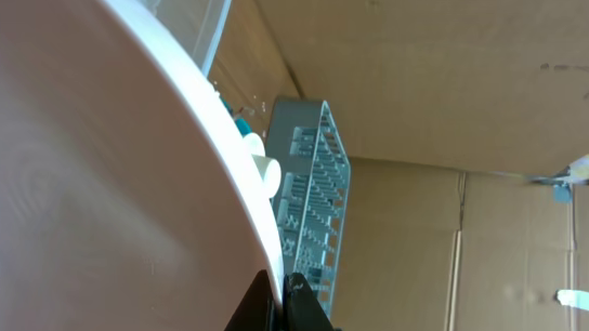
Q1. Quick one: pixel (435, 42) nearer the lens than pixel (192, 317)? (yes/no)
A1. no

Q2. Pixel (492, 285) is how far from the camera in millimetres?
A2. The distance from the camera to pixel (492, 285) is 1079 mm.

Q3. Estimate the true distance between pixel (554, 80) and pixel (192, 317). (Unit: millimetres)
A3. The vector from pixel (554, 80) to pixel (192, 317) has a length of 776 mm.

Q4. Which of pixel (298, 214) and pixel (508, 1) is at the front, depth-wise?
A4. Of the two, pixel (298, 214) and pixel (508, 1), the one nearest the camera is pixel (508, 1).

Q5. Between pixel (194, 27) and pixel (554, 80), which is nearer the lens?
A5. Comparing pixel (554, 80) with pixel (194, 27), the nearer to the camera is pixel (194, 27).

